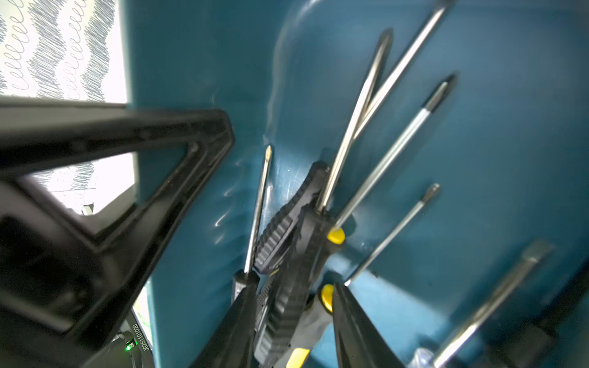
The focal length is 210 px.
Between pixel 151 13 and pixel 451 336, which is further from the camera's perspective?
pixel 451 336

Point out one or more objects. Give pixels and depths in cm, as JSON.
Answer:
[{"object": "screwdriver", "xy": [293, 296], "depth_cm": 9.6}]

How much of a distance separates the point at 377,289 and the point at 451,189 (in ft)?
0.198

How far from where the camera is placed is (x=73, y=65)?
1.055 feet

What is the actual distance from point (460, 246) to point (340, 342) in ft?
0.207

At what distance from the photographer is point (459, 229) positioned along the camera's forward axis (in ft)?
0.285

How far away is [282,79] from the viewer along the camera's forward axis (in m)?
0.103

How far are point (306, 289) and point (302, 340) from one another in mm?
45

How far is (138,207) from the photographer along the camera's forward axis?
7.0 cm

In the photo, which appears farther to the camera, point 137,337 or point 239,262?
point 137,337

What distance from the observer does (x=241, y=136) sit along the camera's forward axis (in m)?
0.103

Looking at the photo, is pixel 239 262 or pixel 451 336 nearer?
pixel 451 336

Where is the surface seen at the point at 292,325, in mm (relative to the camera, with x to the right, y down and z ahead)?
(0, 66, 100)

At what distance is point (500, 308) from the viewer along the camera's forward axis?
3.30 inches

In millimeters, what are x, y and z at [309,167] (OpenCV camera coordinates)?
(10, -7, 111)

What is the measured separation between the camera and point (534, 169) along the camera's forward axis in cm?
7.1

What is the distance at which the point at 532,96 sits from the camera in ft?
0.216
